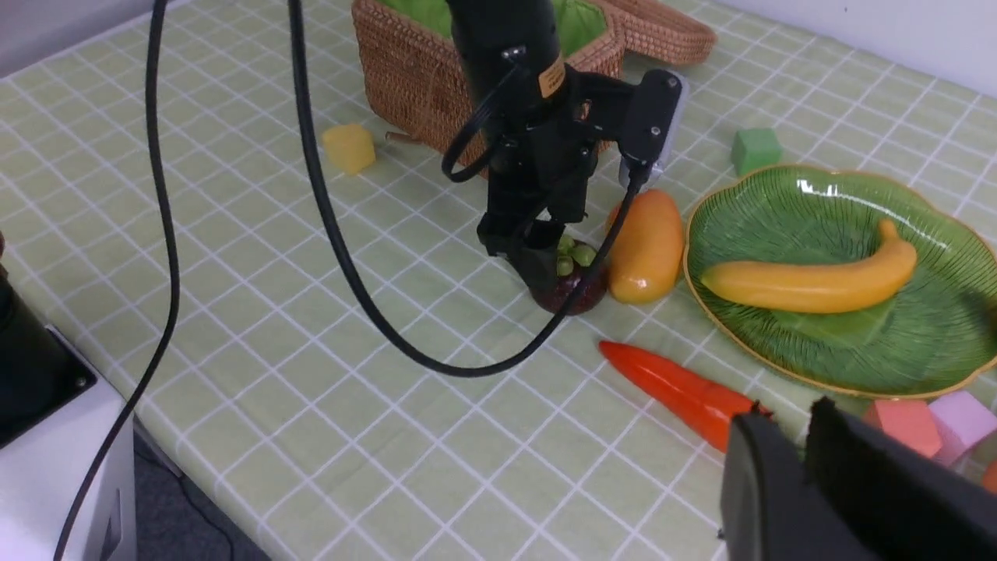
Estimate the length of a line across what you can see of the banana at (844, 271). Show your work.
Actual size ≈ 14.9 cm
Edges: (733, 302), (916, 251)
Size in the image = √((916 - 733)² + (302 - 251)²) = 190 px
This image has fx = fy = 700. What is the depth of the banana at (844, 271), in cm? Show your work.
Distance = focal length × actual size / size in the image = 700 × 14.9 / 190 = 54.9 cm
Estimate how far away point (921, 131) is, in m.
0.752
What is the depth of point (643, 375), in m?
0.527
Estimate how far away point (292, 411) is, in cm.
53.2
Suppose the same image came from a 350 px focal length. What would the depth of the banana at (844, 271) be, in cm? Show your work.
Distance = focal length × actual size / size in the image = 350 × 14.9 / 190 = 27.4 cm
